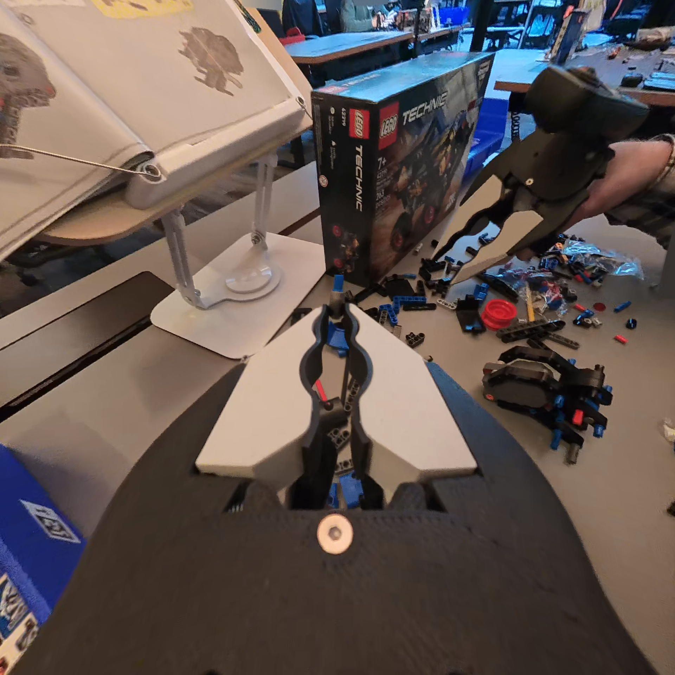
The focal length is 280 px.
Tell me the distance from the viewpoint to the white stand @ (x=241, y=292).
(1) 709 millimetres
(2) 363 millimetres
(2) 363 millimetres
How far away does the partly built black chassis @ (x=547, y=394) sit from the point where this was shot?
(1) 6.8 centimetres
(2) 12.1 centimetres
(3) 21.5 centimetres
(3) 21.5 centimetres
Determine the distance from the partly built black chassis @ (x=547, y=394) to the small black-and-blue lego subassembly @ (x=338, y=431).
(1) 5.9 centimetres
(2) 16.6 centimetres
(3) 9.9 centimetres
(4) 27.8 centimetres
(2) 16.6 centimetres
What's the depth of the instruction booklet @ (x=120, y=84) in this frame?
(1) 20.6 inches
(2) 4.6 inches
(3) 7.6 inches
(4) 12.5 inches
(3) 7.6 inches
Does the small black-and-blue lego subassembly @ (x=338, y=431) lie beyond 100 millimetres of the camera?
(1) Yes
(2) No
(1) Yes
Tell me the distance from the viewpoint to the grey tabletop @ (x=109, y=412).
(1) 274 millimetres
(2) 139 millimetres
(1) 274 millimetres
